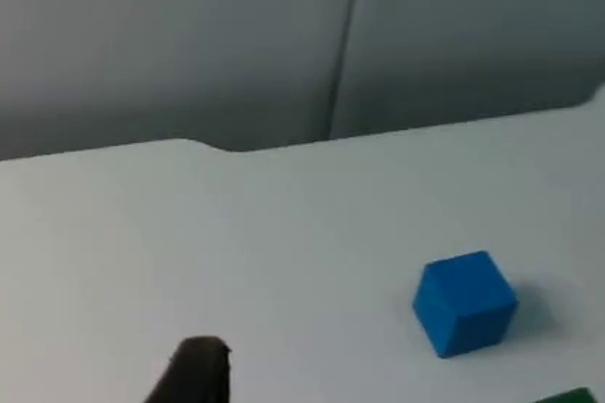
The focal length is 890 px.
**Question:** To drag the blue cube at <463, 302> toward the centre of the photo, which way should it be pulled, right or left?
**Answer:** Left.

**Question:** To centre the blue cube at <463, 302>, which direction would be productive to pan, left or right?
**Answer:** Right.

